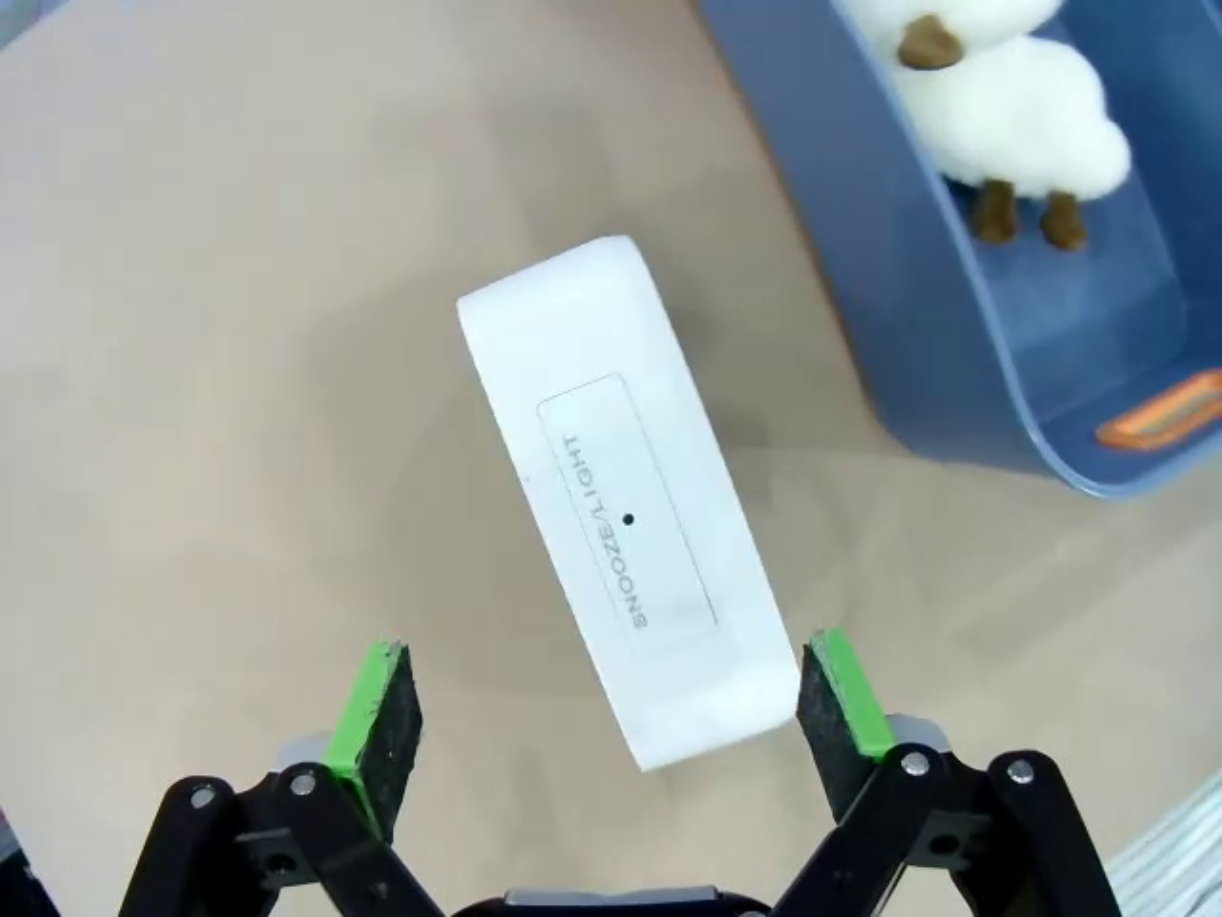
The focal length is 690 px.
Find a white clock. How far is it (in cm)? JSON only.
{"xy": [621, 554], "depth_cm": 15.9}
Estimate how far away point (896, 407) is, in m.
0.213
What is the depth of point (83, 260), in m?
0.217
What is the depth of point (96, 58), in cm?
21.5
